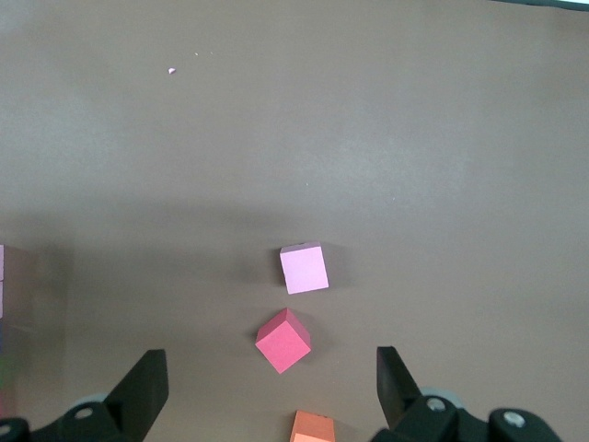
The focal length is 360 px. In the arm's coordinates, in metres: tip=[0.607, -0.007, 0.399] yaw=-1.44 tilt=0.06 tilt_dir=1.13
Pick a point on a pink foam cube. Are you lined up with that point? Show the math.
Pink foam cube: at (304, 264)
Going straight down, the gripper lands at: (299, 238)
Gap right in the picture ≈ 0.008 m
Gap up in the picture ≈ -0.030 m
Picture right, in the arm's axes = (cos(yaw), sin(yaw)) = (cos(-1.44), sin(-1.44)) = (0.130, -0.991)
Picture up, in the arm's axes = (-sin(yaw), cos(yaw)) = (0.991, 0.130)
Move = gap right * picture right + gap up * picture up = 0.008 * (0.130, -0.991) + (-0.030) * (0.991, 0.130) = (-0.029, -0.012) m
Goal = tip + move = (0.607, -0.007) + (-0.029, -0.012) = (0.578, -0.019) m
Length of the move = sqrt((-0.029)^2 + (-0.012)^2) = 0.031 m
Lined up (within 0.02 m)? 0.031 >= 0.02, so no
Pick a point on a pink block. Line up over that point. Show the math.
Pink block: at (282, 341)
Going straight down, the gripper lands at: (299, 238)
Gap right in the picture ≈ -0.024 m
Gap up in the picture ≈ -0.142 m
Picture right, in the arm's axes = (cos(yaw), sin(yaw)) = (cos(-1.44), sin(-1.44)) = (0.130, -0.991)
Picture up, in the arm's axes = (-sin(yaw), cos(yaw)) = (0.991, 0.130)
Move = gap right * picture right + gap up * picture up = -0.024 * (0.130, -0.991) + (-0.142) * (0.991, 0.130) = (-0.144, 0.005) m
Goal = tip + move = (0.607, -0.007) + (-0.144, 0.005) = (0.463, -0.002) m
Length of the move = sqrt((-0.144)^2 + 0.005^2) = 0.144 m
Lined up before moving (within 0.02 m)? 0.144 >= 0.02, so no
